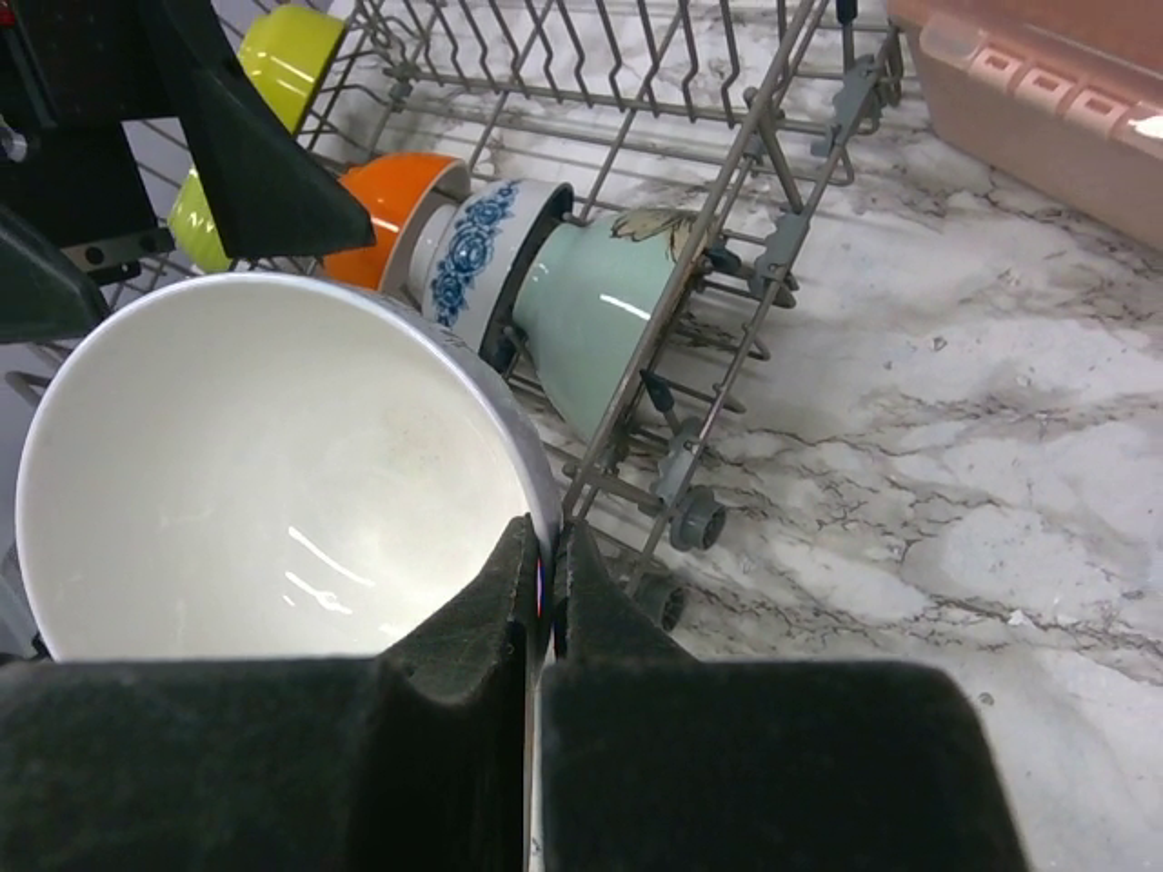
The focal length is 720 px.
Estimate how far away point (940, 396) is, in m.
0.345
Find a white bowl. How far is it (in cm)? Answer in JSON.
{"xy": [273, 467], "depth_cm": 17.8}
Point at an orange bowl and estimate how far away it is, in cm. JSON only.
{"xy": [393, 186], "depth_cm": 37.9}
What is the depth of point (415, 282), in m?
0.366
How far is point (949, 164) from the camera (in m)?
0.371
